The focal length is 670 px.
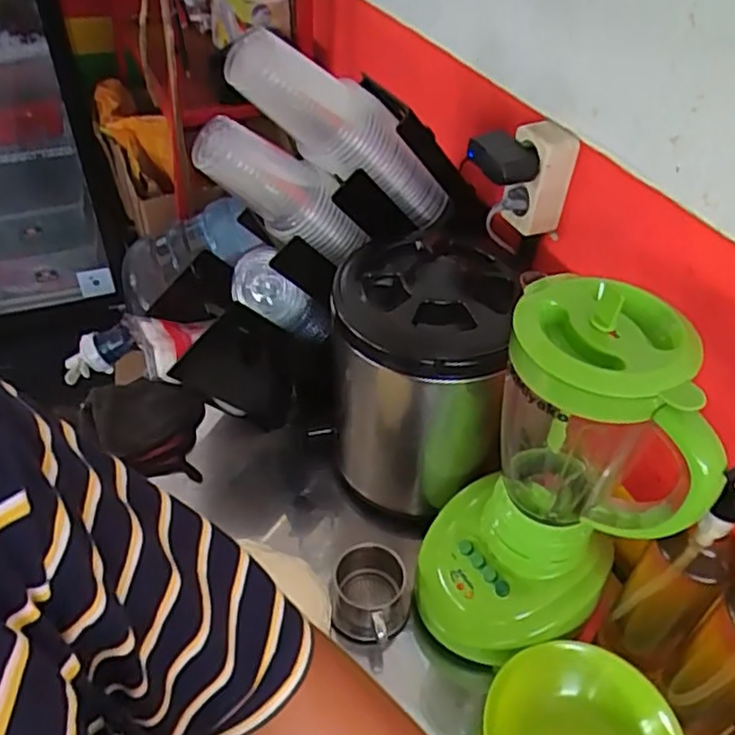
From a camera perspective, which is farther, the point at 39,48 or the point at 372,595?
the point at 39,48

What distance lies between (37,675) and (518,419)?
1.632 feet

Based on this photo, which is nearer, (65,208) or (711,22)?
(711,22)

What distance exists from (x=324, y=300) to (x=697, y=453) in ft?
1.420

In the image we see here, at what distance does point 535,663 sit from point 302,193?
0.533m

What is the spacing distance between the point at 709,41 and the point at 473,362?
0.314 m

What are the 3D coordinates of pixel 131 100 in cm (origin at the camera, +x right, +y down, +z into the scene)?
(-52.6, -59.6, 148.4)

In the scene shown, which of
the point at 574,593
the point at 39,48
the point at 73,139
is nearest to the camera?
the point at 574,593

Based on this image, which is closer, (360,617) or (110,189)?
(360,617)

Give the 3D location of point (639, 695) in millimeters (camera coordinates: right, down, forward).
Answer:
(248, 299, 607)

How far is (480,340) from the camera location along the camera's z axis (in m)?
0.625

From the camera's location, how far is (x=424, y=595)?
0.704 metres

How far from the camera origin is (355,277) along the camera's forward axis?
74.7 centimetres

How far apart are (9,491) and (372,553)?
0.530 m

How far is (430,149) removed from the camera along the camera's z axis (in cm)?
75.8

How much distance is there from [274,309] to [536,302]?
0.368m

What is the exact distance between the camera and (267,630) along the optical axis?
37.8cm

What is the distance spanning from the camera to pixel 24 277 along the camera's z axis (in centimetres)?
167.9

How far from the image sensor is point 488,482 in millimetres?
728

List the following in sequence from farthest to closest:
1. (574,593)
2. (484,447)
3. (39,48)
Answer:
(39,48), (484,447), (574,593)

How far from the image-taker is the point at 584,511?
579mm

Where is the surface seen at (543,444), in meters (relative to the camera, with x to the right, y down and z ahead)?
(0.170, 0.074, 0.645)

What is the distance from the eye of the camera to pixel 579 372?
476 mm
